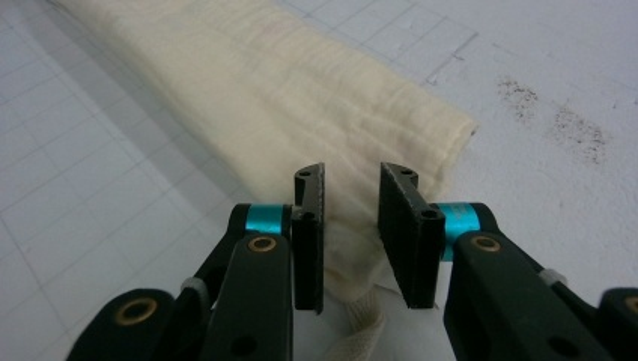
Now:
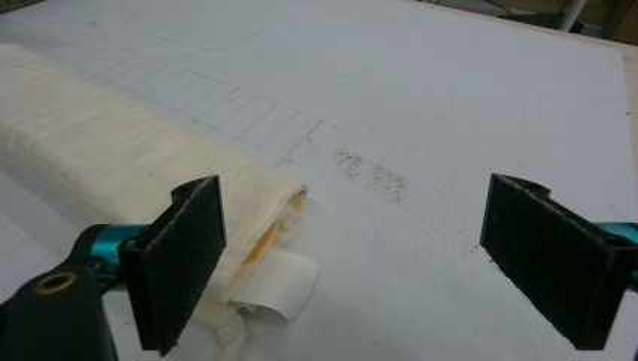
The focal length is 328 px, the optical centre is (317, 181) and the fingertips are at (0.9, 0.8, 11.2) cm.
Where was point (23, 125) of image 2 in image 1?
[113, 4]
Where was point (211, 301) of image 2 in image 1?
[341, 275]
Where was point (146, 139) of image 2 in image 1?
[254, 41]
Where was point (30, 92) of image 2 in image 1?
out of view
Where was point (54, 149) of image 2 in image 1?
[151, 43]
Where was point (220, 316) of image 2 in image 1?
[352, 291]
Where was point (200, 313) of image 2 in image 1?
[329, 285]
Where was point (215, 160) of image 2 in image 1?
[346, 75]
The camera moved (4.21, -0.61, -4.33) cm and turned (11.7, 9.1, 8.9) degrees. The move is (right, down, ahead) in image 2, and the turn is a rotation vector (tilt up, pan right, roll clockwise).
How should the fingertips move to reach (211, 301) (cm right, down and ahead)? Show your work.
Match in image 1: (341, 275)
Lens distortion: small
Corrected for the turn = (341, 275) rotated by (-11.7, -9.1, -8.9) degrees = (310, 351)
Parallax in x = 310 - 211 = 99 px
Pixels from centre = 310 - 317 = -7 px
Depth = (focal length × move right - pixels from centre × move ahead) / parallax = (328 × 4.21 - (-7) × (-4.33)) / 99 = (1380.88 - 30.31) / 99 = 1350.57 / 99 = 13.6 cm
Right of the camera = (x - centre x) × depth / focal length = (211 - 317) × 13.6 / 328 = -4.4 cm
Down from the camera = (y - centre y) × depth / focal length = (301 - 181) × 13.6 / 328 = 5.0 cm
From the fingertips = (right, down, depth) - fingertips = (-4.4, 5.0, 13.6) - (0.9, 0.8, 11.2) = (-5.3, 4.2, 2.4) cm
Would closing now pinch that exact spot? no
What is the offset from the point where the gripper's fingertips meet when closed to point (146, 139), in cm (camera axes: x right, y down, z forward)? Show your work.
Match in image 1: (254, 41)
Lens distortion: small
Corrected for the turn = (254, 41) rotated by (-11.7, -9.1, -8.9) degrees = (188, 125)
Parallax in x = 188 - 146 = 42 px
Pixels from centre = 188 - 317 = -129 px
Depth = (focal length × move right - pixels from centre × move ahead) / parallax = (328 × 4.21 - (-129) × (-4.33)) / 42 = (1380.88 - 558.57) / 42 = 822.31 / 42 = 19.6 cm
Right of the camera = (x - centre x) × depth / focal length = (146 - 317) × 19.6 / 328 = -10.2 cm
Down from the camera = (y - centre y) × depth / focal length = (139 - 181) × 19.6 / 328 = -2.5 cm
From the fingertips = (right, down, depth) - fingertips = (-10.2, -2.5, 19.6) - (0.9, 0.8, 11.2) = (-11.1, -3.3, 8.4) cm
Would closing now pinch that exact spot? no
